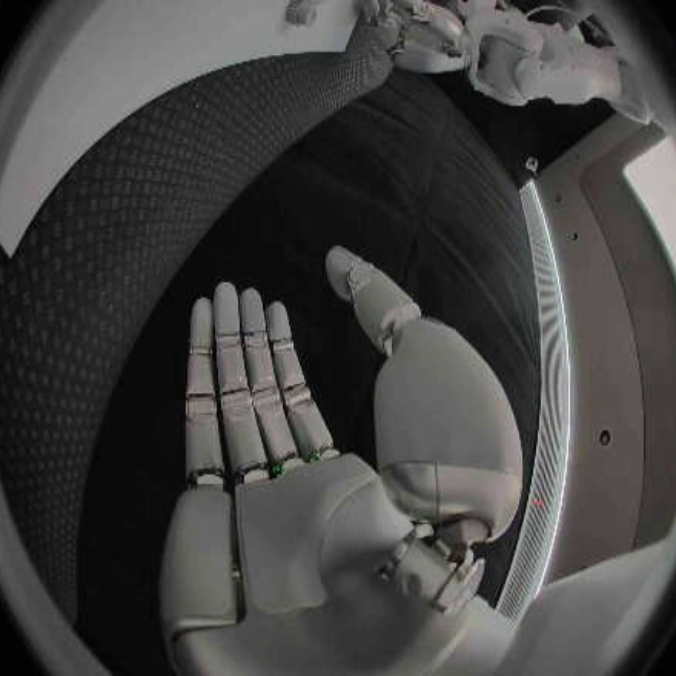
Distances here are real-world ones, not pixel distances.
<question>The spot at (x=421, y=232) and the spot at (x=162, y=251): distance?</question>
<answer>Looks like 35.2 inches.</answer>
<question>So is the spot at (x=421, y=226) further from the camera than 50 inches, would you say? Yes or no?</question>
<answer>No.</answer>
<question>Quick sanity check: the spot at (x=374, y=131) more than 20 inches out from the camera? Yes or no?</question>
<answer>Yes.</answer>
<question>What's the distance to the spot at (x=466, y=235) from the camera position?</question>
<answer>Estimated at 36.4 inches.</answer>
<question>how far apart the spot at (x=421, y=226) and the spot at (x=417, y=289)</question>
<answer>Just about 10.3 inches.</answer>
<question>Does the spot at (x=162, y=251) lie farther from the camera than the spot at (x=417, y=289)? Yes or no?</question>
<answer>No.</answer>
<question>Depth reading at the spot at (x=211, y=155)?</question>
<answer>About 5.5 inches.</answer>
<question>Length of the straight line joining the spot at (x=211, y=155) and the spot at (x=374, y=131)?</question>
<answer>Estimated: 39.6 inches.</answer>
